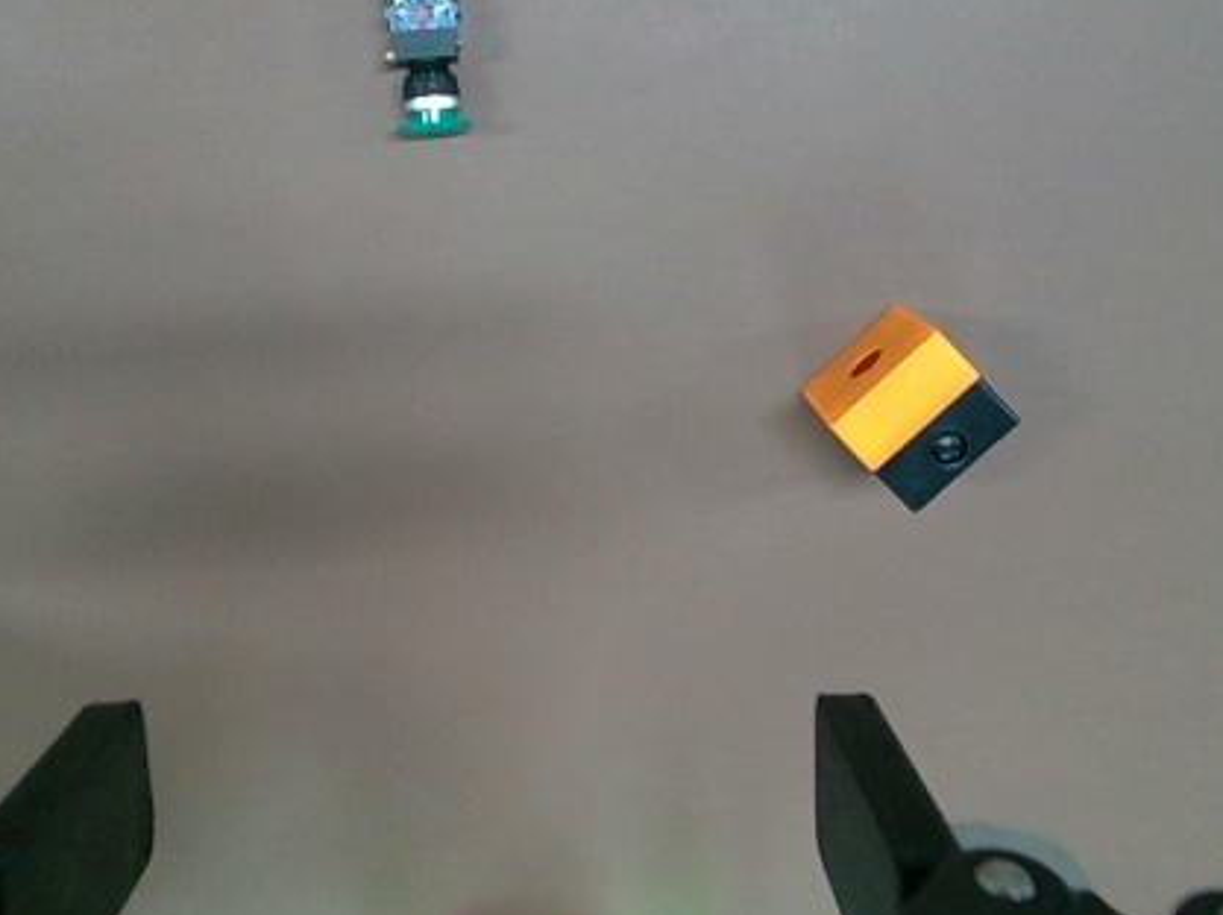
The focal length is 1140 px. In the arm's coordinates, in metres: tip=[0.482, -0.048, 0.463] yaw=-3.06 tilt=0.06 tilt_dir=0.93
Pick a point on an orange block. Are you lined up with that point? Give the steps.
Orange block: at (898, 373)
Spot straight below the gripper: (562, 277)
Gap right in the picture: about 0.167 m
Gap up in the picture: about -0.039 m
Picture right, in the arm's axes = (cos(yaw), sin(yaw)) = (cos(-3.06), sin(-3.06)) = (-0.997, -0.082)
Picture up, in the arm's axes = (-sin(yaw), cos(yaw)) = (0.082, -0.997)
Move = gap right * picture right + gap up * picture up = 0.167 * (-0.997, -0.082) + (-0.039) * (0.082, -0.997) = (-0.170, 0.025) m
Target = tip + move = (0.482, -0.048) + (-0.170, 0.025) = (0.312, -0.023) m
Length of the move = sqrt((-0.170)^2 + 0.025^2) = 0.172 m
Lined up (within 0.02 m)? 0.172 >= 0.02, so no
